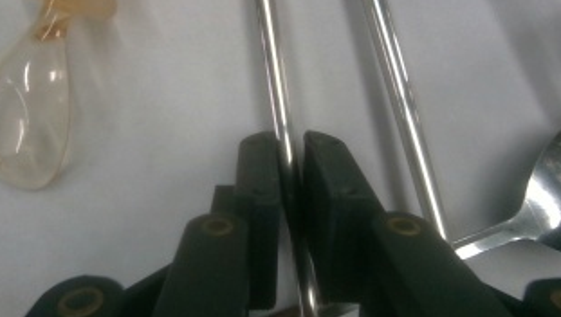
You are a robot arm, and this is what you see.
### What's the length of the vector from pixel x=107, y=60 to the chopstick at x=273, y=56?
About 4.8 cm.

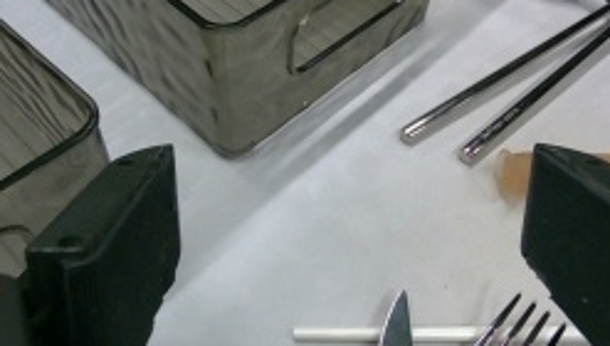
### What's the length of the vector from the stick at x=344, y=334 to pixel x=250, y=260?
About 4.6 cm.

